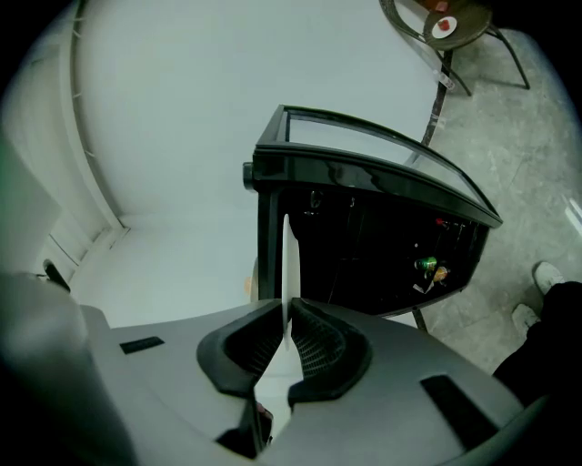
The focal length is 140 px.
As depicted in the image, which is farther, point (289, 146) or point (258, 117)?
point (258, 117)

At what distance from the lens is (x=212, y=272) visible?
81.6 centimetres

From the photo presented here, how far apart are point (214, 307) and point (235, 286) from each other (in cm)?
17.4

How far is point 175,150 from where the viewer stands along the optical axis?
24.34 inches

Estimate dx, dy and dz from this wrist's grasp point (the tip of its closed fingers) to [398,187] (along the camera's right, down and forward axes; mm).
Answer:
(171, -121, 65)

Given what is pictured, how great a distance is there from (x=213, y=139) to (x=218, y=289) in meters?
0.873

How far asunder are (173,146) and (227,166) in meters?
0.385

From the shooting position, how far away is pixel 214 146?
0.645 metres

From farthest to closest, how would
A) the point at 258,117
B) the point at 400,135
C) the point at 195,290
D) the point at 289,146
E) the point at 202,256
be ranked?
1. the point at 202,256
2. the point at 195,290
3. the point at 258,117
4. the point at 400,135
5. the point at 289,146

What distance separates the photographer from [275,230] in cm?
23.1

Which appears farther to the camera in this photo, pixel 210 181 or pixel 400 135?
pixel 210 181

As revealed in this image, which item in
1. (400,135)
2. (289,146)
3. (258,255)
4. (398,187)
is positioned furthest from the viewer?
(400,135)

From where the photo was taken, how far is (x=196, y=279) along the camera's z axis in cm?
76.6

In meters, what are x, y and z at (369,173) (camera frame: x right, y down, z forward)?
(0.106, -0.079, 0.160)

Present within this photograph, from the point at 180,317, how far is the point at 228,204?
783mm

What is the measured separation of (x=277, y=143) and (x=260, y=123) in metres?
0.652

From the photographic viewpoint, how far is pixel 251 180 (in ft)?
0.549

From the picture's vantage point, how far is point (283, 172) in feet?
0.520

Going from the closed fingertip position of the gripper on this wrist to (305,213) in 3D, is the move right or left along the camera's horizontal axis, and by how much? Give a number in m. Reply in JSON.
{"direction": "right", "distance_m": 0.037}

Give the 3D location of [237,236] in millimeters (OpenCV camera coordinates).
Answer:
(-422, 29, 1056)

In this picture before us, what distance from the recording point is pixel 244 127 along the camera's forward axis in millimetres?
593

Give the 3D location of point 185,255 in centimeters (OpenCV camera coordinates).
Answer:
(-78.5, 17.1, 87.8)

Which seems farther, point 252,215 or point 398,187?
point 252,215

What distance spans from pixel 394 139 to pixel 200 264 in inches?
49.08

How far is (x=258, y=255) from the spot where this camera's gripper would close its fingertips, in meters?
0.151

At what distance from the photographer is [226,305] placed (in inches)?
27.13

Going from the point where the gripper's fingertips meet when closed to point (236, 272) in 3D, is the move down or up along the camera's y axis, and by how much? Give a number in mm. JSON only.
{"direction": "down", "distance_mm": 208}
